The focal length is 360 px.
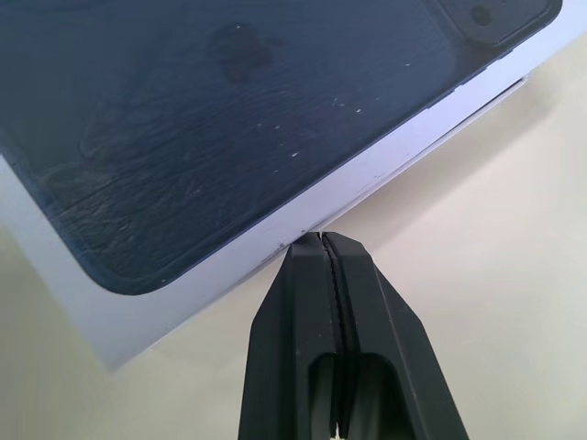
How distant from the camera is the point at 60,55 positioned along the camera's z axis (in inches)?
3.58

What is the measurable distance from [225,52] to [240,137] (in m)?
0.024

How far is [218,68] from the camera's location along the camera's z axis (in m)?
0.096

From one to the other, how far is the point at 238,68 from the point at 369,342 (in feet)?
0.249

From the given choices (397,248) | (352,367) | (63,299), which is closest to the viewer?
(352,367)

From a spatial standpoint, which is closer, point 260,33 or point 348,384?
point 348,384

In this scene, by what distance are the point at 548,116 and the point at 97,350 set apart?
196 millimetres

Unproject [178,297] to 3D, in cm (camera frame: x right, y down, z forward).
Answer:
(-2.6, 1.8, 8.4)

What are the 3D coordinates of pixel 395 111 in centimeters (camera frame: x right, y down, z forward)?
(3.0, -3.0, 10.1)

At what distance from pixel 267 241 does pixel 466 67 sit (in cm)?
7.9

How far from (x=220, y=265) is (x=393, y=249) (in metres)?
0.080

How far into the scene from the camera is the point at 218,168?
0.092 metres

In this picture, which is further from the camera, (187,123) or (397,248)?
(397,248)

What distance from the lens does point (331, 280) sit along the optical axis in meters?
0.075

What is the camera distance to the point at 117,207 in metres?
0.087

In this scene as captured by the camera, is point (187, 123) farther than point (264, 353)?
Yes

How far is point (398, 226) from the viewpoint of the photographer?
14.4 cm

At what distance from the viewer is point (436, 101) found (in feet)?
0.339

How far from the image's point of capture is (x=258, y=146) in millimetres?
94

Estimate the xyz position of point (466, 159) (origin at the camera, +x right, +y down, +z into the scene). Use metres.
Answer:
(0.076, -0.026, 0.154)

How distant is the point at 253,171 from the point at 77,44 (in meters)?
0.056

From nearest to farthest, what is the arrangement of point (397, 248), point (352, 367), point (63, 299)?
1. point (352, 367)
2. point (63, 299)
3. point (397, 248)

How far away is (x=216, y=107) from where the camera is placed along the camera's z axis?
0.309 feet
